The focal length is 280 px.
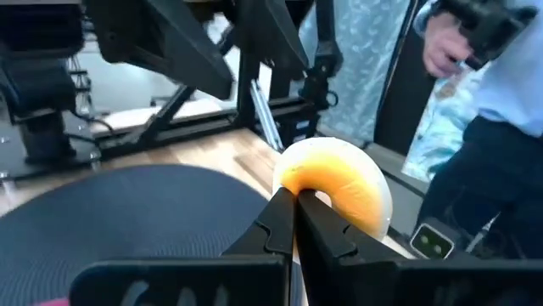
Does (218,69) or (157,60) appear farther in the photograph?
(157,60)

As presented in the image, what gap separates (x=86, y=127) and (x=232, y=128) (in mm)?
269

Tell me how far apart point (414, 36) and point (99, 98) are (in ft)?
8.546

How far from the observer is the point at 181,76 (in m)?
0.117

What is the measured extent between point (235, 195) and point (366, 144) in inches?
83.10

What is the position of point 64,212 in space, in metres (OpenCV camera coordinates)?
(-0.272, 0.074, 0.352)

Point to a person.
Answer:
(501, 102)

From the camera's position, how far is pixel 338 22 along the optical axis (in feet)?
6.893

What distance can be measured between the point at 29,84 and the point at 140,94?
7.753 feet

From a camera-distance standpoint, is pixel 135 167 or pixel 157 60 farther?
pixel 135 167

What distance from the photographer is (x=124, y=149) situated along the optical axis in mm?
470

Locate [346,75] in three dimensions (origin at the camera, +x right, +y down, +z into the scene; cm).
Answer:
(59.2, -64.9, 222.4)

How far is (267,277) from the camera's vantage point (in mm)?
35

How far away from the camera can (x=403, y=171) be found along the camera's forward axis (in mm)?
2169

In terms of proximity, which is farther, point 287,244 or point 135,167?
point 135,167

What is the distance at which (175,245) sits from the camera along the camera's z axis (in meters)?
0.332

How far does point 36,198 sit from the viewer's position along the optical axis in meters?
0.365

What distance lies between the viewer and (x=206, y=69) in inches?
4.10
